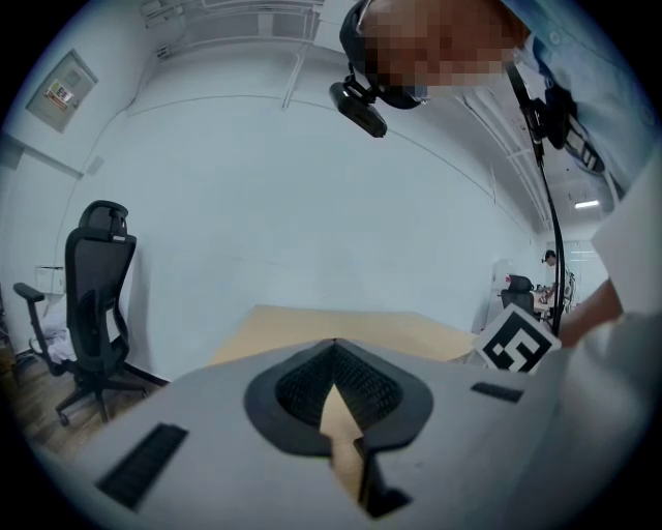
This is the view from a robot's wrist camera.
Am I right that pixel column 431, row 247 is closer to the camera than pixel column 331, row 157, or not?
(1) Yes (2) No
2

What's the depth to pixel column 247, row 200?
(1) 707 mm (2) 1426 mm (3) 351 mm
1

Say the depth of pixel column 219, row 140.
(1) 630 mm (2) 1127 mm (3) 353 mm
1

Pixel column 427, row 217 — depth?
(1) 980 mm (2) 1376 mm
1

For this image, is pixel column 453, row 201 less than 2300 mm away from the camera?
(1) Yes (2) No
1

